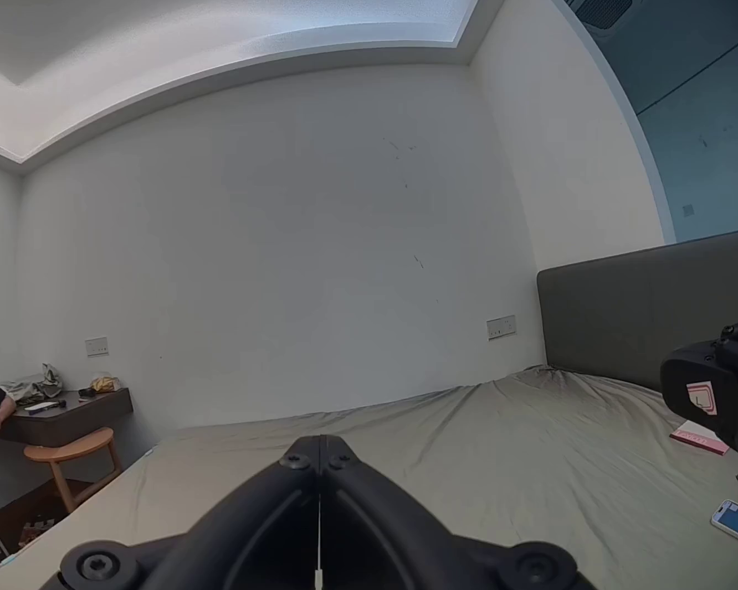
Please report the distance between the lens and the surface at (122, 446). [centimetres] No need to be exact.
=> 128
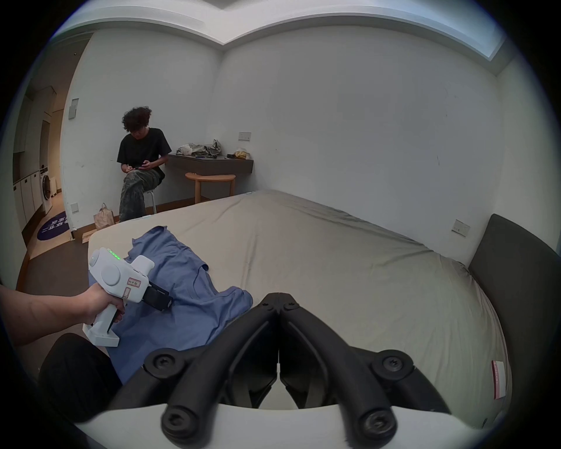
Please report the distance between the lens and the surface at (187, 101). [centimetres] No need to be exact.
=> 146
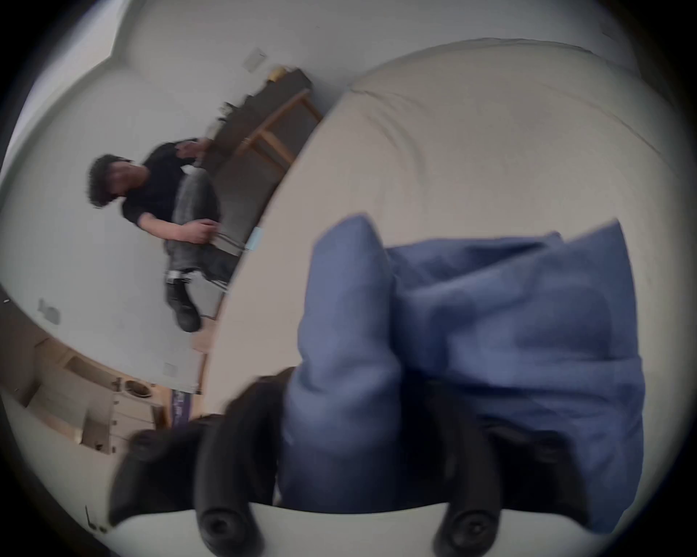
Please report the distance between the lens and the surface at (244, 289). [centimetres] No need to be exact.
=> 31
